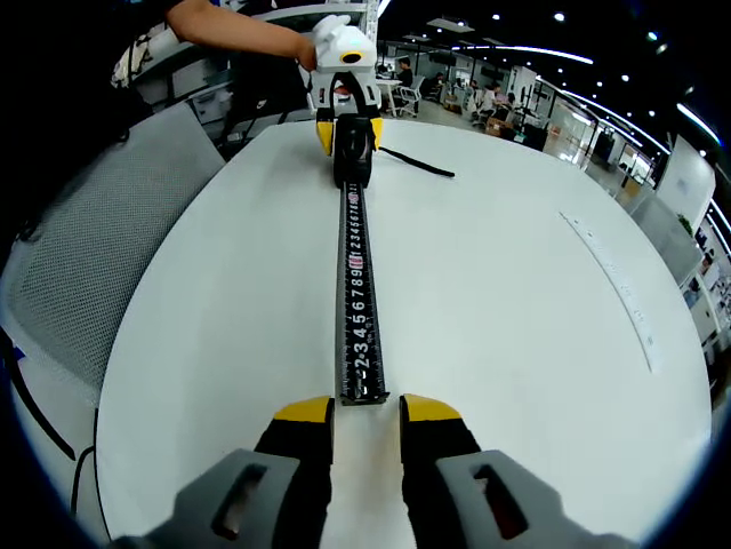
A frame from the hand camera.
### In three-dimensional space, how far apart are pixel (x=246, y=268) and pixel (x=400, y=178) (cm)? Return JSON.
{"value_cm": 22.2}

### Range to pixel (x=264, y=302) (cm)? Return JSON.
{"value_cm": 16.7}

### Is it pixel (x=538, y=254) or pixel (x=457, y=285) that's farther from the camera? Return JSON.
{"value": "pixel (x=538, y=254)"}

### Of the two, pixel (x=246, y=268) and pixel (x=432, y=353), which one is farther back? Return JSON.
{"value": "pixel (x=246, y=268)"}

### Estimate the distance between the camera and pixel (x=211, y=252). (Unit: cm) Return JSON.
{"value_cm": 19.9}

### What's the range from the camera to pixel (x=400, y=178) (cm)? Return JSON.
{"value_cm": 29.8}

### Checking: how far is pixel (x=264, y=302) from pixel (x=432, y=353) (cm)? Return JSON.
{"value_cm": 12.4}

